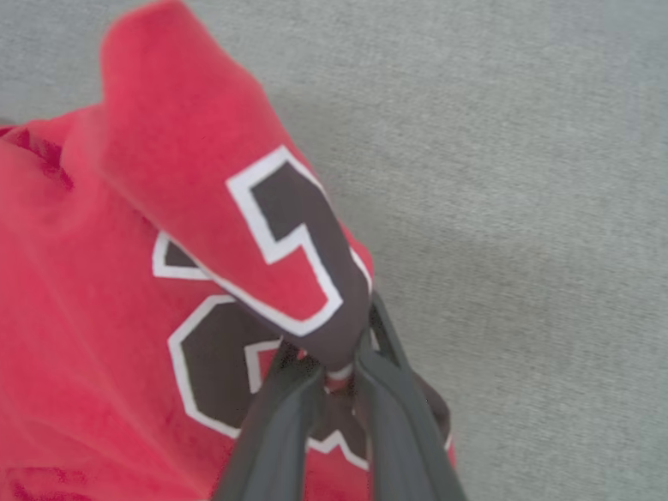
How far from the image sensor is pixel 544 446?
19.2cm

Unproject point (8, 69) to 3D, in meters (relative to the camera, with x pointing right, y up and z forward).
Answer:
(-0.166, 0.092, 0.206)

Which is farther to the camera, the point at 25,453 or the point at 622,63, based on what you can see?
the point at 622,63

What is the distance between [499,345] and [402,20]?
175 millimetres

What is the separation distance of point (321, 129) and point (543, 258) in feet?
0.41

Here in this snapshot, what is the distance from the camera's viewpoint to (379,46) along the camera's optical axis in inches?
8.71

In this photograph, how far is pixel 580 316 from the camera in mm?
201

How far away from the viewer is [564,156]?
0.22 m

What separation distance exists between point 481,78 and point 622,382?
16.3 centimetres

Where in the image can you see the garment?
[39,307]

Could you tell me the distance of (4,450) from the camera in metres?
0.15

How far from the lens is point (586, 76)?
0.749ft

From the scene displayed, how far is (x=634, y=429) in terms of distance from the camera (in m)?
0.20

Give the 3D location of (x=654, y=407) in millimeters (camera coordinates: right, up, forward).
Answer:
(147, -72, 198)

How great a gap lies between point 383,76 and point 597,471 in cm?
21.0

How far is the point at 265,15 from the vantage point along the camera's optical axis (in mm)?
220

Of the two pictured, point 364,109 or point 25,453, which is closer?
point 25,453

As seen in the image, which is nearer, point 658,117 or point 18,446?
point 18,446
